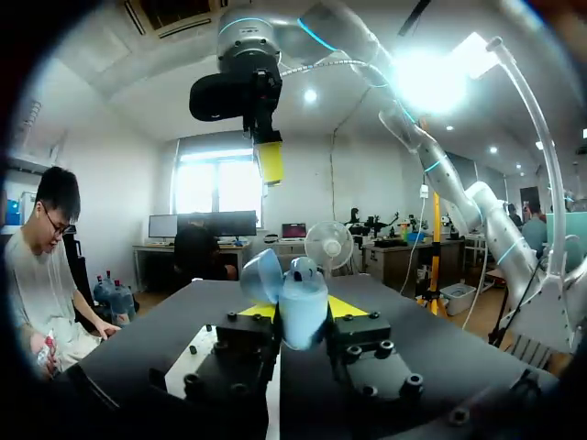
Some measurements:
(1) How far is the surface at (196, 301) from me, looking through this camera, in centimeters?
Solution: 45 centimeters
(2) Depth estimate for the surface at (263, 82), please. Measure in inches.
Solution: 6 inches
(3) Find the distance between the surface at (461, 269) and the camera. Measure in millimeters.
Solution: 1501 millimeters
